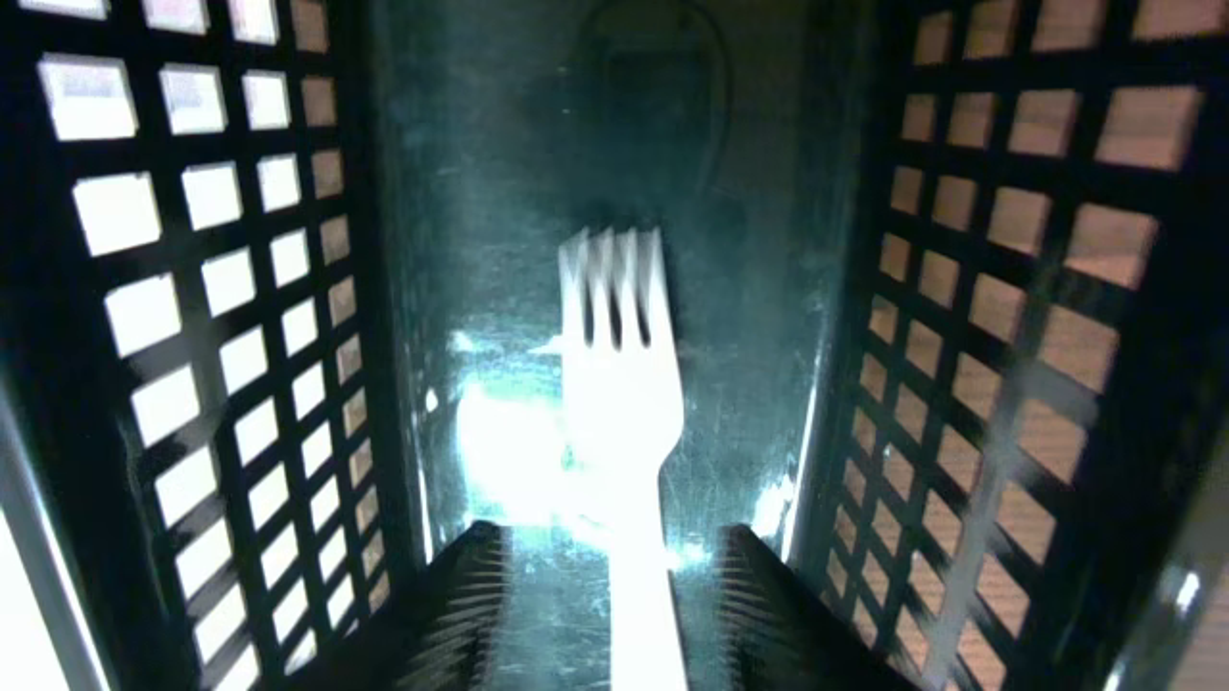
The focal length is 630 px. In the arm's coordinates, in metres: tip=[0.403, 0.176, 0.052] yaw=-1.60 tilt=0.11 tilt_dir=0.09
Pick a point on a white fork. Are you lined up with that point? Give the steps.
White fork: pixel (621, 363)
Where the gripper would land: (612, 409)
Offset right in the picture: about 0.002 m
Offset up in the picture: about 0.012 m
Picture right, in the arm's axes = (cos(yaw), sin(yaw)) = (cos(-1.60), sin(-1.60)) = (-0.029, -1.000)
Picture up, in the arm's axes = (-sin(yaw), cos(yaw)) = (1.000, -0.029)
Move = offset right * picture right + offset up * picture up = 0.002 * (-0.029, -1.000) + 0.012 * (1.000, -0.029) = (0.012, -0.002) m
New position = tip + move = (0.403, 0.176) + (0.012, -0.002) = (0.415, 0.174) m
Distance to move = sqrt(0.012^2 + (-0.002)^2) = 0.012 m
Lined up (within 0.02 m)? 0.012 < 0.02, so yes
